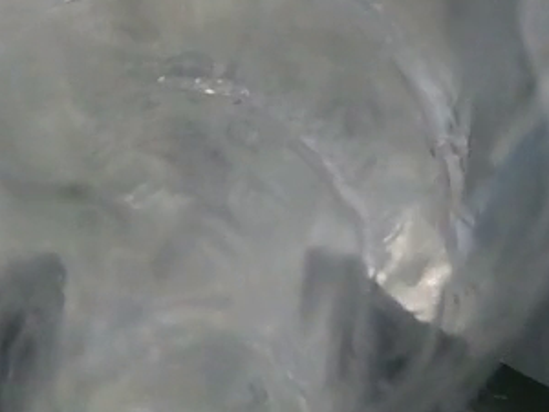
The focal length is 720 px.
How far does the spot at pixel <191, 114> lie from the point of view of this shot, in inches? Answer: 9.7 inches
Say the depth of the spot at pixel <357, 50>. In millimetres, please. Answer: 252 millimetres
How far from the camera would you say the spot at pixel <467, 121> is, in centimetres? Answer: 25.2 centimetres
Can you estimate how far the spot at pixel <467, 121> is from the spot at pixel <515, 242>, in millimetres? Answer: 45 millimetres
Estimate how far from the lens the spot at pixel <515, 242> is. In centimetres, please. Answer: 25.2 centimetres
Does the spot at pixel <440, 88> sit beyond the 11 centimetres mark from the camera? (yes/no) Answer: yes
